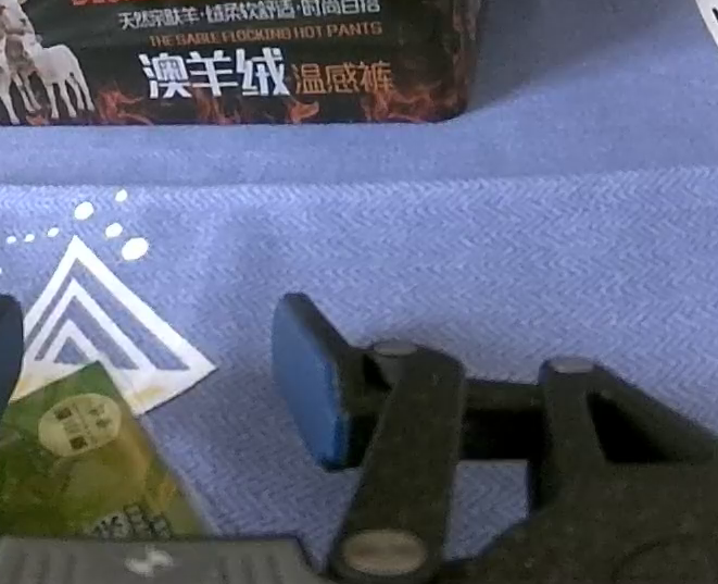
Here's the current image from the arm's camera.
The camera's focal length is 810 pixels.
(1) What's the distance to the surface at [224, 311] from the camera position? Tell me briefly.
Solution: It's roughly 18.6cm from the lens.
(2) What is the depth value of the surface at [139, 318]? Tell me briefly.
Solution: Estimated at 19.0cm.
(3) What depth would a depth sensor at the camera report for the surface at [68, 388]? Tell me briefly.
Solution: The surface at [68, 388] sits about 17.3cm away.
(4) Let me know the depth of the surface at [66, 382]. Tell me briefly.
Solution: I'd estimate 17.5cm.
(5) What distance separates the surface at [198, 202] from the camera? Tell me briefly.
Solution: 21.4cm from the camera.
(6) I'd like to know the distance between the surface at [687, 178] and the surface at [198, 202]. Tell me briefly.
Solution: About 12.9cm.
